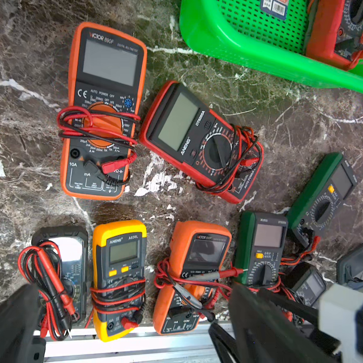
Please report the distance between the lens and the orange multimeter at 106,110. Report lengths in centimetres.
20.6
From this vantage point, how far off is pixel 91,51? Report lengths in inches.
7.5
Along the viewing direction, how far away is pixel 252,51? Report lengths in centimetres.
22.2
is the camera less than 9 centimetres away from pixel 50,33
No.
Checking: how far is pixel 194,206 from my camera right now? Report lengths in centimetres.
33.7
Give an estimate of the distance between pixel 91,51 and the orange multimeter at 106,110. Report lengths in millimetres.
56
